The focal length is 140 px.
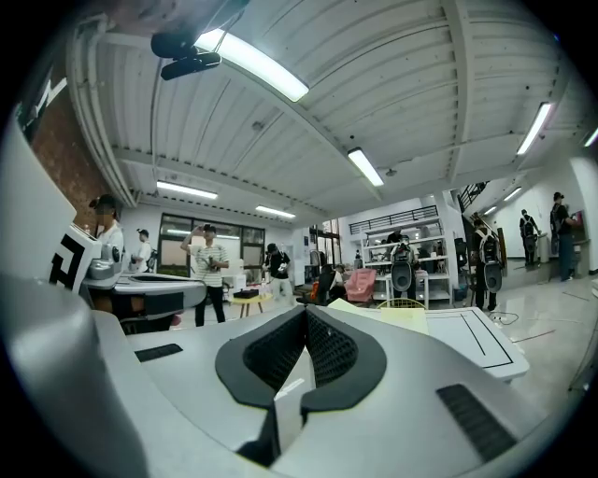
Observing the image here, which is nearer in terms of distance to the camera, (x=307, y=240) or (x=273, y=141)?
(x=273, y=141)

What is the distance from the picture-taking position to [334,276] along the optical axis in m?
2.499

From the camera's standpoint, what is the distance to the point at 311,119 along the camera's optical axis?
4.458ft

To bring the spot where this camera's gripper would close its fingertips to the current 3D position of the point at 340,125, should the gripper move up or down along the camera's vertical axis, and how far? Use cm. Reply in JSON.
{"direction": "up", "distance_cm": 154.4}

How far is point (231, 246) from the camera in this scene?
4.315 meters

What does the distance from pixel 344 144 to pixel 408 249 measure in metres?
1.916

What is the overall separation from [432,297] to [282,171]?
3939mm

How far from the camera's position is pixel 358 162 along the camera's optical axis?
5.942ft

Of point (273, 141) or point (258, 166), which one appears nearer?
point (273, 141)

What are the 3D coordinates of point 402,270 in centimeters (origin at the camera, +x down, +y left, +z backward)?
(48.8, -145.5, -188.5)

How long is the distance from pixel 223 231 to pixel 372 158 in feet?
14.877

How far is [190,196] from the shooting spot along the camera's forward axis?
116.87 inches

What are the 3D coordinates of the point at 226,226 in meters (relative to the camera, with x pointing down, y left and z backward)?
(-0.398, 2.655, -4.270)

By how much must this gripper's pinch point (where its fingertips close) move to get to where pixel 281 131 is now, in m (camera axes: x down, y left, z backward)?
(-1.491, 0.330, -1.494)

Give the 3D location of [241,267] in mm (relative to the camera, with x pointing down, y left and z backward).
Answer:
(877, 1967, -3963)

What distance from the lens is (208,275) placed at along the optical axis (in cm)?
174.9

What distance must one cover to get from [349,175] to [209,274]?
3072 mm

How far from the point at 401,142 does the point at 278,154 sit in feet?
6.457

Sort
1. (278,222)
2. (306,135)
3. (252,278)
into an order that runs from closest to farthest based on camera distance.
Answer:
(306,135) → (252,278) → (278,222)

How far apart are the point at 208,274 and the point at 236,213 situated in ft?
9.954

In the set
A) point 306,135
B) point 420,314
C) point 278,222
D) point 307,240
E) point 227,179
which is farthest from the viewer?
point 307,240

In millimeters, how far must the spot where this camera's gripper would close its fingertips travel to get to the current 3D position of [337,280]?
3684

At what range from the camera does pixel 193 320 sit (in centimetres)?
215.3

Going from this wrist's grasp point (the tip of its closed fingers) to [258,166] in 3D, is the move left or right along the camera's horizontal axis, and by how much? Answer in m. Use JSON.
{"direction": "left", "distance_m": 0.863}

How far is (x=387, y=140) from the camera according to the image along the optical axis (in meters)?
1.721

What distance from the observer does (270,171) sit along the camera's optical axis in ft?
8.053

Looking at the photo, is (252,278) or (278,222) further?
(278,222)
